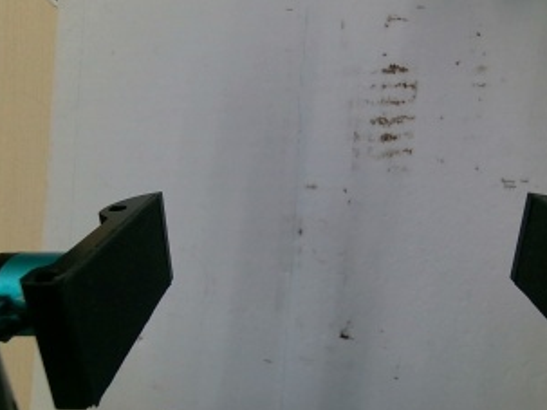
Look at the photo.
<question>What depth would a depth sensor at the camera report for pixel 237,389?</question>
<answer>approximately 284 millimeters</answer>
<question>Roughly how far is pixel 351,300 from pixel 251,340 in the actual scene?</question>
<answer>approximately 77 millimeters</answer>
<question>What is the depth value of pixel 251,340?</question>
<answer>approximately 280 millimeters</answer>
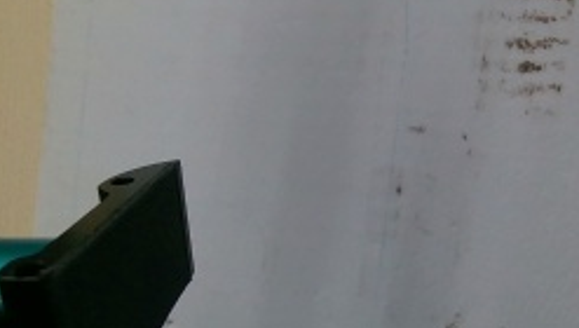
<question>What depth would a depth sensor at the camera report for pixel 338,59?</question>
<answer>approximately 259 millimeters</answer>
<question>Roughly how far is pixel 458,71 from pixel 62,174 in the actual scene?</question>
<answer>approximately 229 millimeters</answer>
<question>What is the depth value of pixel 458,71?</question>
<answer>approximately 240 millimeters</answer>
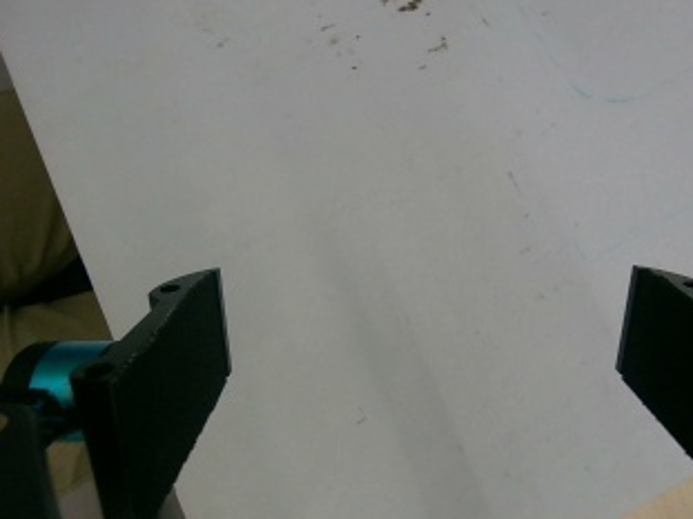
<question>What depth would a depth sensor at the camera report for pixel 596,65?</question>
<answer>approximately 289 millimeters</answer>
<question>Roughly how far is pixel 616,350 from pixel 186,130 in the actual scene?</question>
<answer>approximately 275 millimeters</answer>
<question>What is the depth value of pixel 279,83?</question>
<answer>approximately 294 millimeters</answer>
